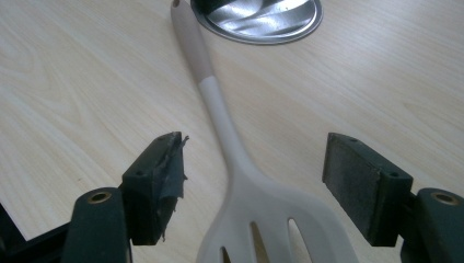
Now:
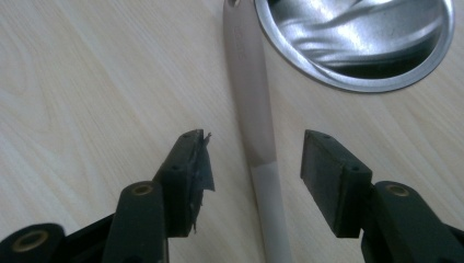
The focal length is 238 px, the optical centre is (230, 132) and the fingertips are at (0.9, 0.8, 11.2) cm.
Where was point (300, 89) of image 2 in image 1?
[229, 48]
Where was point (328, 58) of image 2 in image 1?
[248, 29]
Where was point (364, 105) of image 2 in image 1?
[276, 51]
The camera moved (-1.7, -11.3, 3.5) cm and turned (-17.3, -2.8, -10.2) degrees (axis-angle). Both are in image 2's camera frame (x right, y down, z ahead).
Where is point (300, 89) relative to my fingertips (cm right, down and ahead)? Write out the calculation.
Same point in image 1: (229, 48)
Lens distortion: small
With the camera's turn undone = (229, 48) rotated by (17.3, 2.8, 10.2) degrees = (266, -43)
Parallax in y = -43 - 89 = -132 px
Pixels from centre = -43 - 132 = -175 px
Depth = (focal length * move down - pixels from centre * move ahead) / parallax = (238 * (-11.3) - (-175) * 3.5) / (-132) = (-2689.4 - (-612.5)) / (-132) = -2076.9 / (-132) = 15.7 cm
Right of the camera = (x - centre x) * depth / focal length = (300 - 230) * 15.7 / 238 = 4.6 cm
Down from the camera = (y - centre y) * depth / focal length = (89 - 132) * 15.7 / 238 = -2.8 cm
From the fingertips = (right, down, depth) - fingertips = (4.6, -2.8, 15.7) - (0.9, 0.8, 11.2) = (3.7, -3.6, 4.5) cm
Is that point where the fingertips would close? no
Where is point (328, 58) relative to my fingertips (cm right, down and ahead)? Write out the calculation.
Same point in image 1: (248, 29)
Lens distortion: small
With the camera's turn undone = (248, 29) rotated by (17.3, 2.8, 10.2) degrees = (294, -66)
Parallax in y = -66 - 58 = -124 px
Pixels from centre = -66 - 132 = -198 px
Depth = (focal length * move down - pixels from centre * move ahead) / parallax = (238 * (-11.3) - (-198) * 3.5) / (-124) = (-2689.4 - (-693)) / (-124) = -1996.4 / (-124) = 16.1 cm
Right of the camera = (x - centre x) * depth / focal length = (328 - 230) * 16.1 / 238 = 6.6 cm
Down from the camera = (y - centre y) * depth / focal length = (58 - 132) * 16.1 / 238 = -5.0 cm
From the fingertips = (right, down, depth) - fingertips = (6.6, -5.0, 16.1) - (0.9, 0.8, 11.2) = (5.7, -5.8, 4.9) cm
Is that point where the fingertips would close? no
